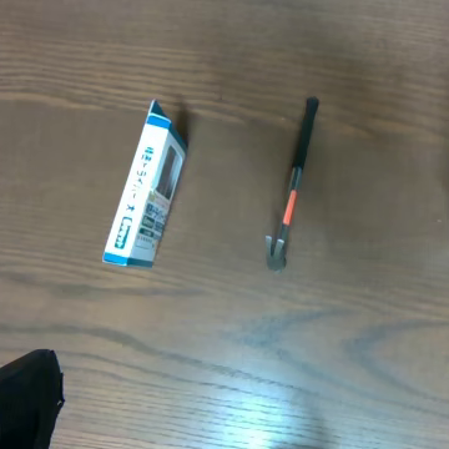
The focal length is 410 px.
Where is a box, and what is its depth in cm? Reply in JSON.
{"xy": [145, 205], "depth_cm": 34.7}
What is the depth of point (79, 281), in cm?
41.3
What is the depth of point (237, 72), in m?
0.45
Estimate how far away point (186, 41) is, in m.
0.45
